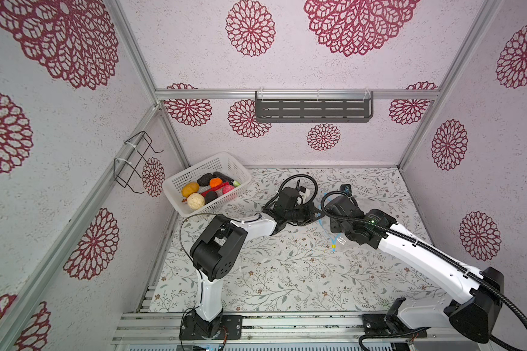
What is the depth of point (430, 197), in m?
1.102
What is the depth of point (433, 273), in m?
0.449
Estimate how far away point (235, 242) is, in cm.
51.3
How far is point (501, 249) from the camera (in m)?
0.715
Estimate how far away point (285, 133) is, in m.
1.130
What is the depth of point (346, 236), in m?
0.593
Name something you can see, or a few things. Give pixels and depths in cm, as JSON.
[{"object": "orange toy fruit", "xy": [216, 182], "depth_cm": 110.5}, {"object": "white perforated plastic basket", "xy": [172, 185], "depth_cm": 106.0}, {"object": "pink red toy ball", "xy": [227, 189], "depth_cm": 105.4}, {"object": "dark eggplant toy green tip", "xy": [225, 178], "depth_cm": 114.3}, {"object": "black textured toy ball", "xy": [204, 181], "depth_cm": 110.6}, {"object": "dark oval toy avocado", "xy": [211, 195], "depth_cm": 104.2}]
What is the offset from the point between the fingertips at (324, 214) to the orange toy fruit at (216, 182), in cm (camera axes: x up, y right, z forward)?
13.3, -49.1, 21.2
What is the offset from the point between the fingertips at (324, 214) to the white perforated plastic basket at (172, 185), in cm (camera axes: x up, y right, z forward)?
11.9, -68.1, 16.7
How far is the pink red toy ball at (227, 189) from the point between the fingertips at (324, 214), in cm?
46.4
